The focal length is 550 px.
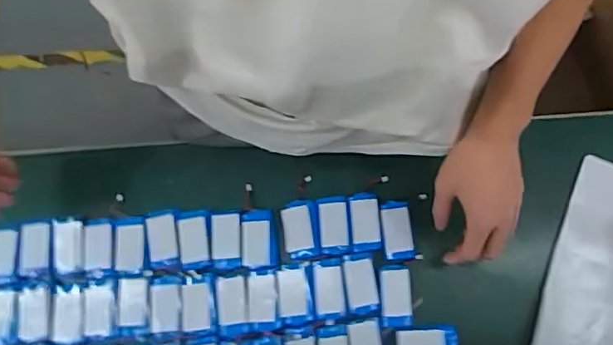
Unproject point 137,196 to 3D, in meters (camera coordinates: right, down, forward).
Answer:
(-0.199, 0.027, 0.694)

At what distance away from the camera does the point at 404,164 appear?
0.67m

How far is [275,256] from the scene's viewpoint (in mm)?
653

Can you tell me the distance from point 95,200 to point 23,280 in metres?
0.11

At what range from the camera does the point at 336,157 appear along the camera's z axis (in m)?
0.68

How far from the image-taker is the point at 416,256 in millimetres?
638

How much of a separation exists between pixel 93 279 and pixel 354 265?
0.977ft

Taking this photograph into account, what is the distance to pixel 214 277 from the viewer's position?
2.147ft

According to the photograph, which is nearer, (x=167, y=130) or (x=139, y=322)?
(x=139, y=322)

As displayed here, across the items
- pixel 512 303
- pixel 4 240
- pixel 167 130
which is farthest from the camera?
pixel 167 130

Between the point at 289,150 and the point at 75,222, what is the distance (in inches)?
11.76

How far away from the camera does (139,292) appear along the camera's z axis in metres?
0.66

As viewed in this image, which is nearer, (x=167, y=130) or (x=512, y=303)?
(x=512, y=303)

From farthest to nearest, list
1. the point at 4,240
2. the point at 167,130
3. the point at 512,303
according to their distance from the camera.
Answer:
the point at 167,130 > the point at 4,240 > the point at 512,303

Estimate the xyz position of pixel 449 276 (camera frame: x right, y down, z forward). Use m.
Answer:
(0.175, 0.124, 0.655)

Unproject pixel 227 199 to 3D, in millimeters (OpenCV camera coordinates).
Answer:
(-91, 31, 681)

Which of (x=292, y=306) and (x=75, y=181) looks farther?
(x=75, y=181)

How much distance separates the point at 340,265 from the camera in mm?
640

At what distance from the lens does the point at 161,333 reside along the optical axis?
649mm

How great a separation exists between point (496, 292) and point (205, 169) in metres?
0.38

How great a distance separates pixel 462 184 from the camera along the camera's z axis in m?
0.52

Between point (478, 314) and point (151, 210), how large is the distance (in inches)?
15.83

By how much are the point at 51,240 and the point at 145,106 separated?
0.74 meters
